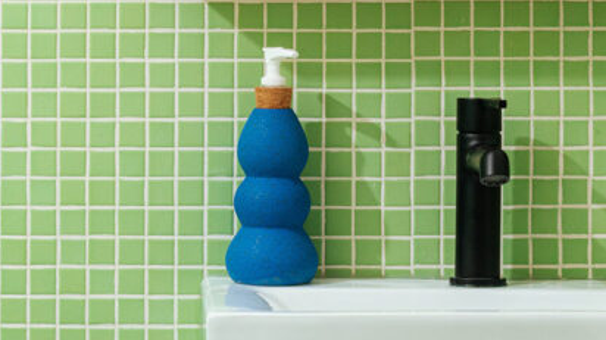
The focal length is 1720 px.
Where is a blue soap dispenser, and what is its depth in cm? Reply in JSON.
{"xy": [271, 189], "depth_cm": 145.0}
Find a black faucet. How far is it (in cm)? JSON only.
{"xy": [480, 192], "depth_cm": 144.7}
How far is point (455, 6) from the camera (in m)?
1.51
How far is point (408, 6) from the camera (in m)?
1.51
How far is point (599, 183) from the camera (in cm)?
150.5
